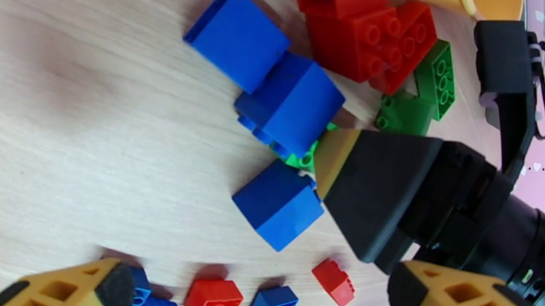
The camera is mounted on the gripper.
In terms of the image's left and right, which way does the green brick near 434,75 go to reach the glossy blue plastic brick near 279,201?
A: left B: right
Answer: A: left
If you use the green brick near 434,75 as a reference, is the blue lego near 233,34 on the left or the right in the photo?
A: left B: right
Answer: A: left
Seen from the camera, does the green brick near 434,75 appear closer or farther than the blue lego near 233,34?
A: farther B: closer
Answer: A: farther
